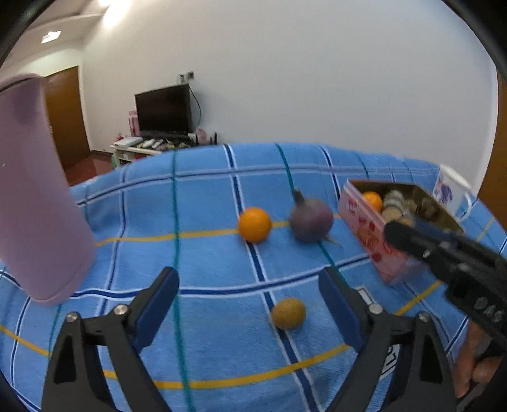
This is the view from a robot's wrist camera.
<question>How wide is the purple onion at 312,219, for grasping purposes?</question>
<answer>45 mm</answer>
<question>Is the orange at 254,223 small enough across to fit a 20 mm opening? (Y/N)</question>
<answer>N</answer>
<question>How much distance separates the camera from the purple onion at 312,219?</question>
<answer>184 mm</answer>
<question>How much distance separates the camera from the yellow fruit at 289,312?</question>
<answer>122 mm</answer>
